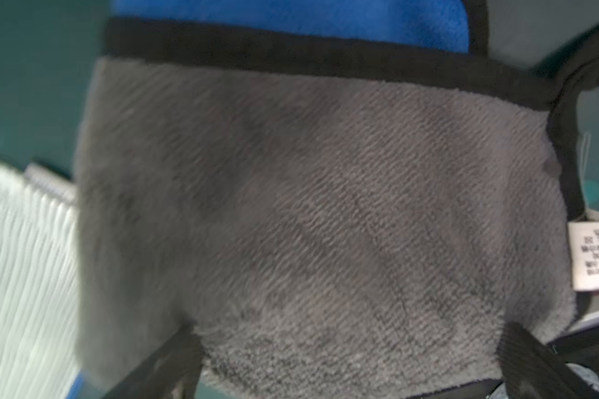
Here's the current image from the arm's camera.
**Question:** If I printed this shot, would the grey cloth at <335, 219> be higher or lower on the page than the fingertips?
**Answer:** higher

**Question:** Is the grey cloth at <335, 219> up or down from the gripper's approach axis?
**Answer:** up

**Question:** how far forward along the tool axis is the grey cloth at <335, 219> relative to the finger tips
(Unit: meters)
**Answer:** 0.019

